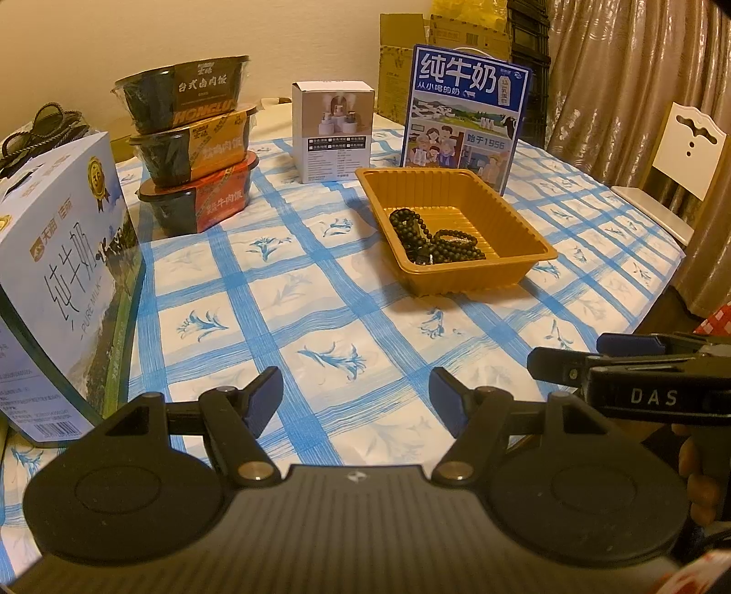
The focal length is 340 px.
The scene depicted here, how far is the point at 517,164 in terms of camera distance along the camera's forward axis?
2.733 ft

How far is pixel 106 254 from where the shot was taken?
276 millimetres

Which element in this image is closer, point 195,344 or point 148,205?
point 195,344

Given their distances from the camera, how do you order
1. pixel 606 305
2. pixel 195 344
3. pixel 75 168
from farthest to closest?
pixel 606 305 → pixel 195 344 → pixel 75 168

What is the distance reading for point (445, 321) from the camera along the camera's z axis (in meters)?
0.363

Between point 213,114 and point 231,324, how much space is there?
29.6 centimetres

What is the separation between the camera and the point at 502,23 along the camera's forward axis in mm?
1045

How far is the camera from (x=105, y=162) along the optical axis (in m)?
0.282

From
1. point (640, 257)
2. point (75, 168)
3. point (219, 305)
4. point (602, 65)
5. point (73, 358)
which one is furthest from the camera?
point (602, 65)

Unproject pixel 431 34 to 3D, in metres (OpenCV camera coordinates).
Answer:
(0.225, -0.749, 0.775)

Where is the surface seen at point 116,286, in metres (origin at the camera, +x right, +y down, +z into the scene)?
(-0.249, -0.003, 0.291)

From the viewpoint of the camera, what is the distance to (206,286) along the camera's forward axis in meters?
0.387

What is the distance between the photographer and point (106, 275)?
0.270 m

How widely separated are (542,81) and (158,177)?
6.797 ft

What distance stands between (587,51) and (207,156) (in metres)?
1.970

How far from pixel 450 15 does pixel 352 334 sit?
1471 mm

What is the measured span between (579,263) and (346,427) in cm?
46.2

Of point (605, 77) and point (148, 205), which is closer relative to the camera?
point (148, 205)

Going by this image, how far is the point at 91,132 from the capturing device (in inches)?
28.83

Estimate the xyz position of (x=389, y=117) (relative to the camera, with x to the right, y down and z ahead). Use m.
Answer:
(0.121, -0.611, 1.095)

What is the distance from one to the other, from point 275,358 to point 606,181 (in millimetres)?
1908

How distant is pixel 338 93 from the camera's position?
519 mm

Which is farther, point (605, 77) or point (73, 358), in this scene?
point (605, 77)
